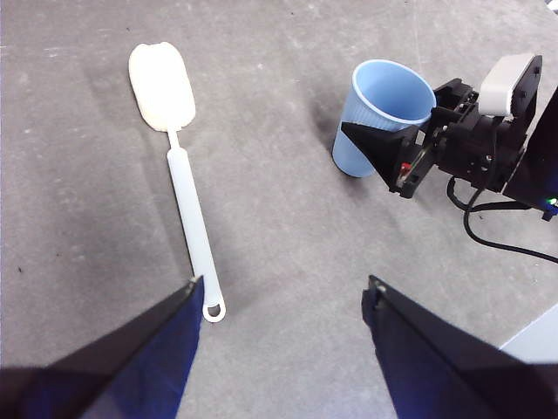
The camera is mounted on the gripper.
Q1. Does the hand's line of travel pass the handle at (177, 156) at a distance of 0.05 metres or less? (Y/N)
A1. N

Q2. how much the gripper must go left-right, up-down and front-back for touching the cup at (390, 98)? (Unit: metres) A rough figure will do. Answer in a sentence.
A2. Seen from the gripper's frame, the fingertips reach the cup at (390, 98) by moving 0.11 metres right, 0.03 metres up and 0.33 metres forward.

Q3. If I'm looking through this camera, how far away is the handle at (177, 156)? (Unit: metres) A rough figure will do. Answer in a sentence.
A3. The camera sees the handle at (177, 156) at a depth of 0.38 metres.

